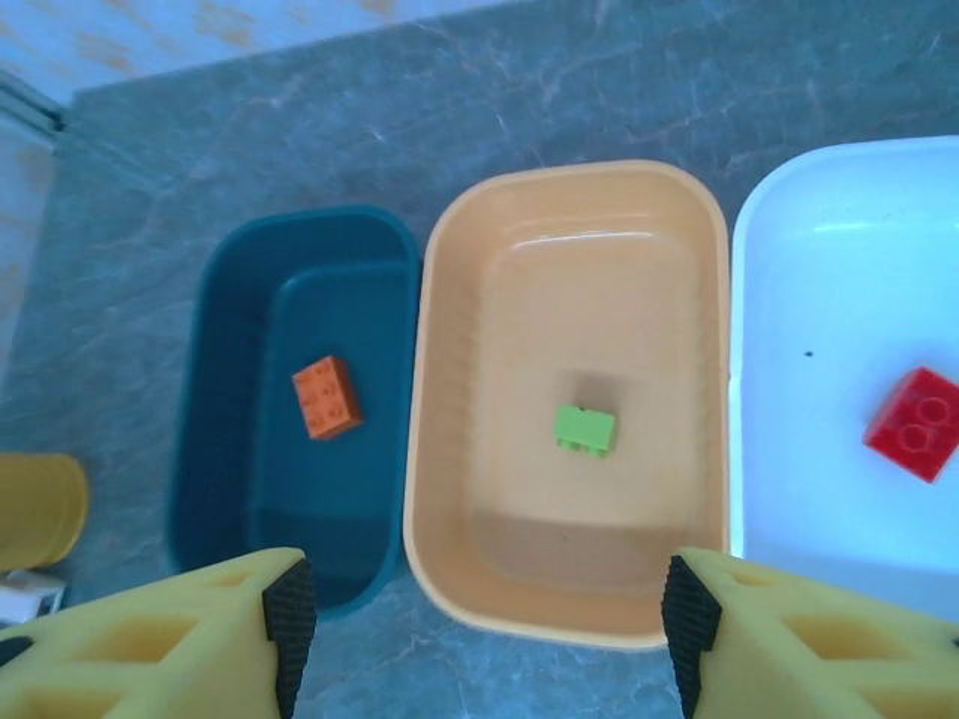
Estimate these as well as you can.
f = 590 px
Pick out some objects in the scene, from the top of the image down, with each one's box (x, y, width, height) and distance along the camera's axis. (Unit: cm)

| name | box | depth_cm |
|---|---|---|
| white plastic tray | [730, 136, 229, 484] | 32.3 |
| beige plastic tray | [405, 162, 323, 487] | 36.7 |
| dark teal plastic tray | [168, 207, 253, 410] | 44.3 |
| orange toy brick | [294, 357, 69, 82] | 39.3 |
| red toy brick | [863, 367, 96, 115] | 27.8 |
| green toy brick | [553, 404, 63, 53] | 32.3 |
| yellow cup | [0, 452, 88, 119] | 44.0 |

